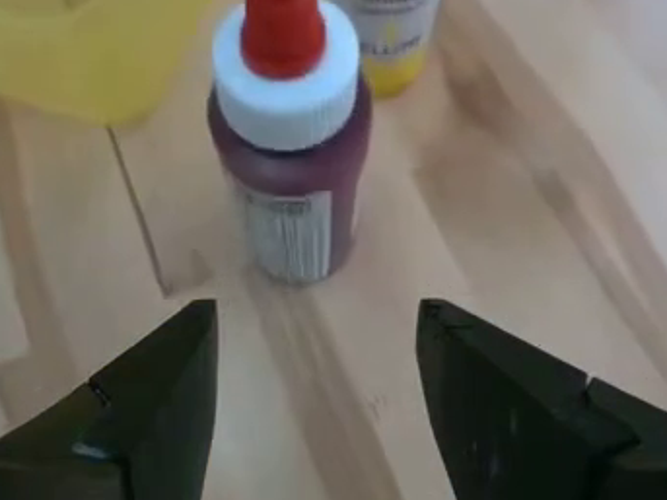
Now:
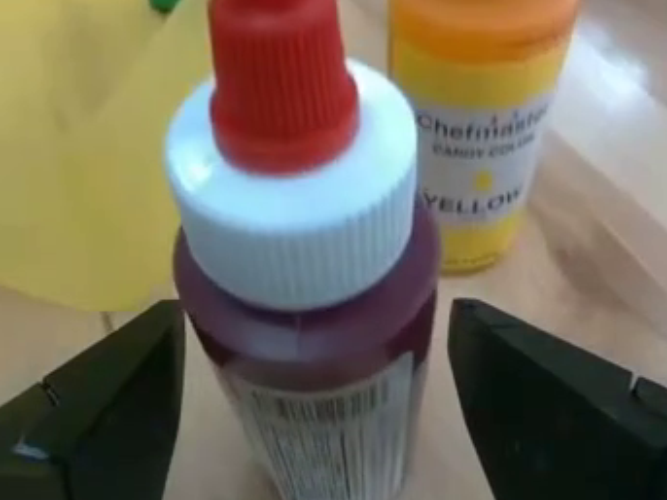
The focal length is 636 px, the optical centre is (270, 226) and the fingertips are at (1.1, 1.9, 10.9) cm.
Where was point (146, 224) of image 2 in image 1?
[148, 59]
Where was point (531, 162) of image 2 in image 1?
[429, 14]
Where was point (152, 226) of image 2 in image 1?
[152, 59]
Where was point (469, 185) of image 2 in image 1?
[381, 35]
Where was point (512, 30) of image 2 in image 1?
out of view
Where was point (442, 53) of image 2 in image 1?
out of view
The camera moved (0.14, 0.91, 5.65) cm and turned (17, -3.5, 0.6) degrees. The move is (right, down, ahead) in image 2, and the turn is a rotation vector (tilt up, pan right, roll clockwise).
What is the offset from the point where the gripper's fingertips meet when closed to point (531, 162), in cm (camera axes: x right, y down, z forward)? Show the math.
In image 1: (429, 14)
Lens distortion: small
With the camera's turn undone = (429, 14) rotated by (-17, 3.5, -0.6) degrees = (461, 207)
Shift in x = 461 - 531 = -70 px
Pixels from centre = 461 - 270 = 191 px
Depth = (focal length * move right - pixels from centre * move ahead) / shift = (636 * 0.14 - 191 * 5.65) / (-70) = (89.04 - 1079.15) / (-70) = -990.11 / (-70) = 14.1 cm
Right of the camera = (x - centre x) * depth / focal length = (531 - 270) * 14.1 / 636 = 5.8 cm
Down from the camera = (y - centre y) * depth / focal length = (162 - 226) * 14.1 / 636 = -1.4 cm
From the fingertips = (right, down, depth) - fingertips = (5.8, -1.4, 14.1) - (1.1, 1.9, 10.9) = (4.7, -3.3, 3.2) cm
Between the fingers? no
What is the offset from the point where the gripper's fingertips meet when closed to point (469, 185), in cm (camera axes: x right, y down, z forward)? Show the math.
In image 1: (381, 35)
Lens distortion: small
With the camera's turn undone = (381, 35) rotated by (-17, 3.5, -0.6) degrees = (415, 227)
Shift in x = 415 - 469 = -54 px
Pixels from centre = 415 - 270 = 145 px
Depth = (focal length * move right - pixels from centre * move ahead) / shift = (636 * 0.14 - 145 * 5.65) / (-54) = (89.04 - 819.25) / (-54) = -730.21 / (-54) = 13.5 cm
Right of the camera = (x - centre x) * depth / focal length = (469 - 270) * 13.5 / 636 = 4.2 cm
Down from the camera = (y - centre y) * depth / focal length = (185 - 226) * 13.5 / 636 = -0.9 cm
From the fingertips = (right, down, depth) - fingertips = (4.2, -0.9, 13.5) - (1.1, 1.9, 10.9) = (3.1, -2.8, 2.6) cm
Between the fingers? no
